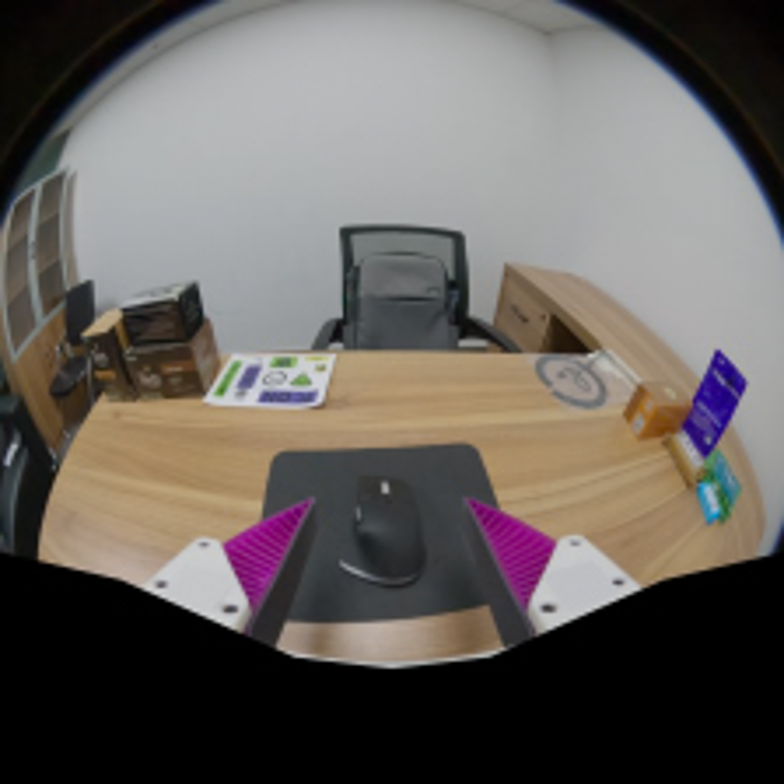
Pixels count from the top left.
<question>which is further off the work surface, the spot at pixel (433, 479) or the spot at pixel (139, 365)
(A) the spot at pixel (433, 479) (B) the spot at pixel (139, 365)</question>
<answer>(B)</answer>
